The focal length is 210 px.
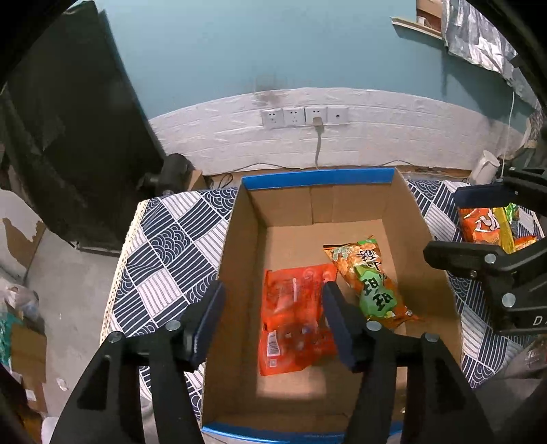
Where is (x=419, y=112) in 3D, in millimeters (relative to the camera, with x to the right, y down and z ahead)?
(615, -491, 609)

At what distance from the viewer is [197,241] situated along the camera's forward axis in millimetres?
368

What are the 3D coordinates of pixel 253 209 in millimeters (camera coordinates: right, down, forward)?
(-30, -33, 328)

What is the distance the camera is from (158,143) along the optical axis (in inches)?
32.29

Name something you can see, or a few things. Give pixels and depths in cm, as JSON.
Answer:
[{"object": "desk", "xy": [171, 246], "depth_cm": 36.8}, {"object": "orange-and-green packet", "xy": [371, 283], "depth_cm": 21.2}, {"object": "open cardboard box", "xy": [239, 259], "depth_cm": 25.7}, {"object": "red-orange packet", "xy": [294, 317], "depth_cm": 23.2}]

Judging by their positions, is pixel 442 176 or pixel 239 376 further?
pixel 442 176

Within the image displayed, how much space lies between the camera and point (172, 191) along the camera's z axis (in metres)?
0.783

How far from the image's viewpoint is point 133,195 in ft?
2.308

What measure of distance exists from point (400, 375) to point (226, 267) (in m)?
0.262

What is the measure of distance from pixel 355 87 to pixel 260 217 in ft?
2.117

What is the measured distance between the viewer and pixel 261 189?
0.300m

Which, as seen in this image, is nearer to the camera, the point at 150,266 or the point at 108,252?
the point at 150,266

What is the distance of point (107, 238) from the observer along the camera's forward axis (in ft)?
2.172

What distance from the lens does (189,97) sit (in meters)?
0.652

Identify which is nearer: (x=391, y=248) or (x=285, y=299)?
(x=285, y=299)

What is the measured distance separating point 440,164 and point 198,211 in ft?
3.758

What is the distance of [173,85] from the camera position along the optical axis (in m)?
0.600

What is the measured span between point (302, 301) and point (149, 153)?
89.2 cm
